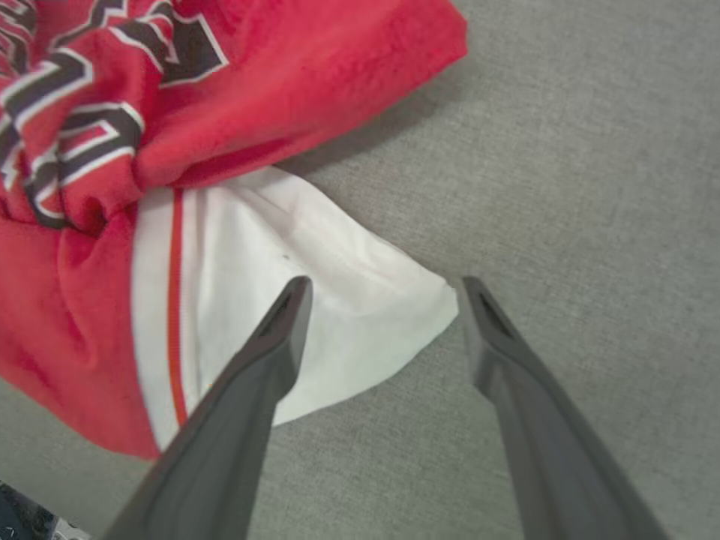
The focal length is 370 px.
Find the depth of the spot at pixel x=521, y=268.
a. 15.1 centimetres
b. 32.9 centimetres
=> a
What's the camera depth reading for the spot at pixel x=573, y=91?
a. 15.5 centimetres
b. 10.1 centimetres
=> a
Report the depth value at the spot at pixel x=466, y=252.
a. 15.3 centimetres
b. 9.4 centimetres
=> a
